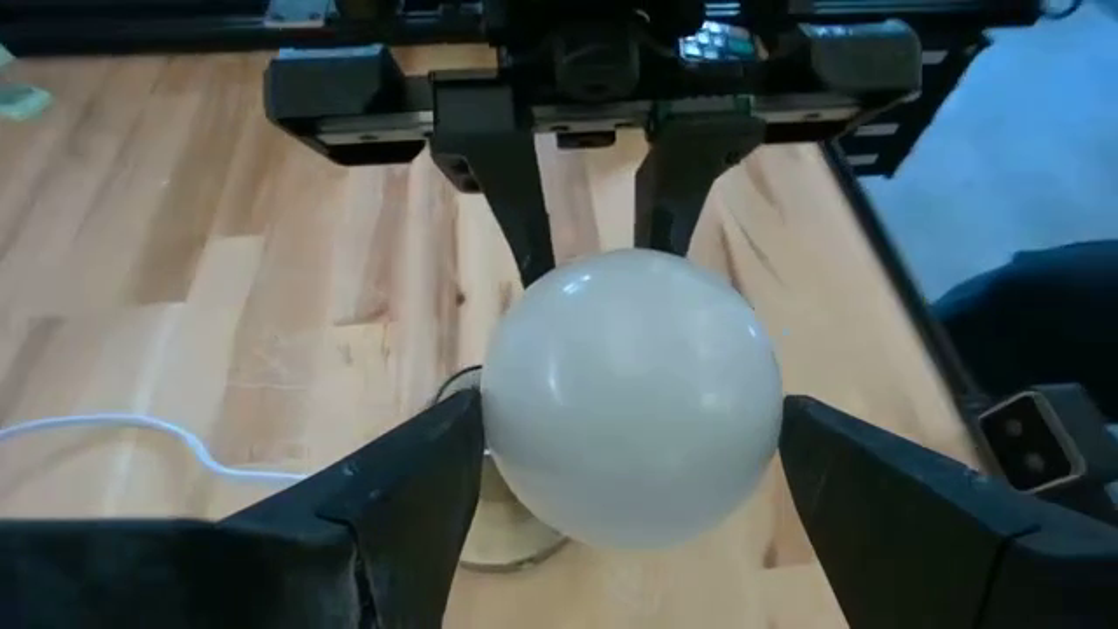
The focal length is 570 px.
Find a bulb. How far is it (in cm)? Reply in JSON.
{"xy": [631, 374], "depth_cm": 9.5}
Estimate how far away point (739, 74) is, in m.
0.151
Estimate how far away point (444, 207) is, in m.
0.381
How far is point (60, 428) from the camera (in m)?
0.288
